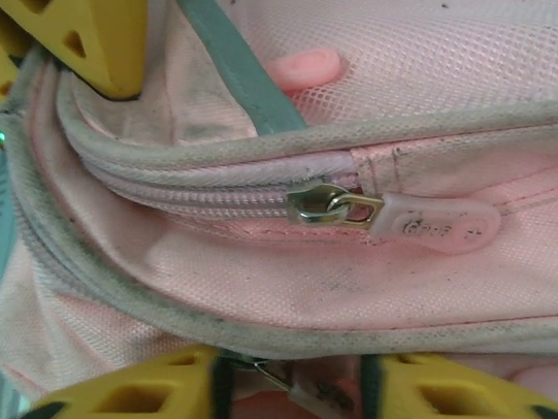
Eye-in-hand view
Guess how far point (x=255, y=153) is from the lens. ~0.072 m
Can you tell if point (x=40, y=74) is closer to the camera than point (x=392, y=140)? no
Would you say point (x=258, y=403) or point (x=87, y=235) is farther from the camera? point (x=258, y=403)
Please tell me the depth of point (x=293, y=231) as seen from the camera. ~0.083 m
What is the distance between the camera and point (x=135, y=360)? ~0.088 m
